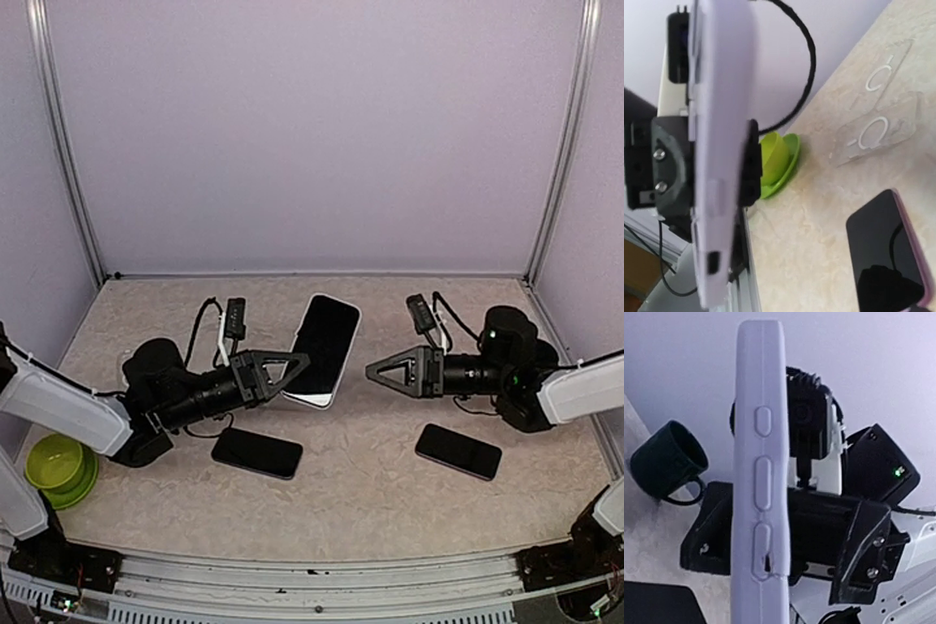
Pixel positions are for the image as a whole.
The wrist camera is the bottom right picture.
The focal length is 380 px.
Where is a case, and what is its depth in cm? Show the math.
Position in the image: (761, 519)
Endpoints: (731, 525), (788, 525)
Size in pixels = 788 - 731 = 57 px
True size ≈ 1.1 cm
Depth = focal length · true size / size in pixels = 380 · 1.1 / 57 = 7.3 cm
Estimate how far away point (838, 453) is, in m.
0.255
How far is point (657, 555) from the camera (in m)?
0.462
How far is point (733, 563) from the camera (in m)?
0.070
